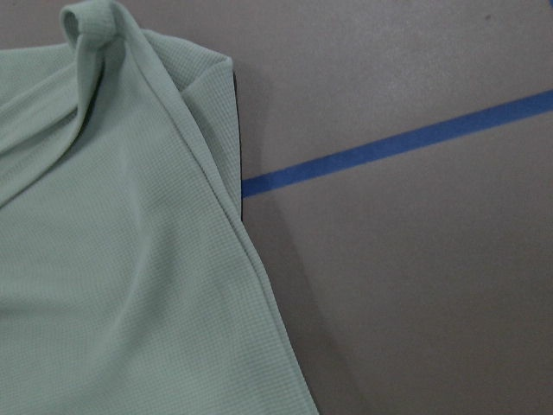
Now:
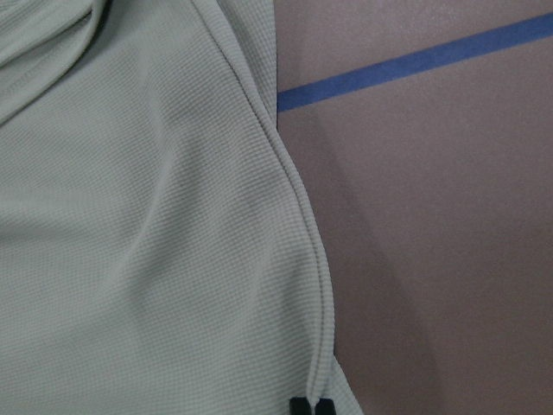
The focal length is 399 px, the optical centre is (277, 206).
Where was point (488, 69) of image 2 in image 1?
[419, 161]
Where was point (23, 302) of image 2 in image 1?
[18, 373]
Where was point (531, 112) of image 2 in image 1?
[457, 200]
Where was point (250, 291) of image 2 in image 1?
[219, 364]
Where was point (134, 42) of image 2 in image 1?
[116, 136]
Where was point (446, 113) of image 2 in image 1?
[385, 200]
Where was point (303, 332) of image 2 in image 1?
[267, 401]
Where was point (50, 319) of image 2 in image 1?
[43, 389]
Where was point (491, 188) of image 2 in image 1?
[425, 266]
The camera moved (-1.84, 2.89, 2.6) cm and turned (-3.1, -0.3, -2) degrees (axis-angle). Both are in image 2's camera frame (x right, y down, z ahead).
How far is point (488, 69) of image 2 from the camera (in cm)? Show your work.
Match in image 1: (419, 161)
Lens distortion: small
Without the rotation = (419, 161) rotated by (3.1, 0.3, 2) degrees = (424, 144)
Shift in y = 144 - 69 = 75 px
Pixels from centre = 144 - 206 = -62 px
Depth = (focal length × move down - pixels from centre × move ahead) / shift = (399 × 2.89 - (-62) × 2.6) / 75 = (1153.11 - (-161.2)) / 75 = 1314.31 / 75 = 17.5 cm
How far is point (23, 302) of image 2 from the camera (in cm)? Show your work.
Match in image 1: (18, 373)
Lens distortion: small
Without the rotation = (18, 373) rotated by (3.1, 0.3, 2) degrees = (21, 339)
Shift in y = 339 - 302 = 37 px
Pixels from centre = 339 - 206 = 133 px
Depth = (focal length × move down - pixels from centre × move ahead) / shift = (399 × 2.89 - 133 × 2.6) / 37 = (1153.11 - 345.8) / 37 = 807.31 / 37 = 21.8 cm
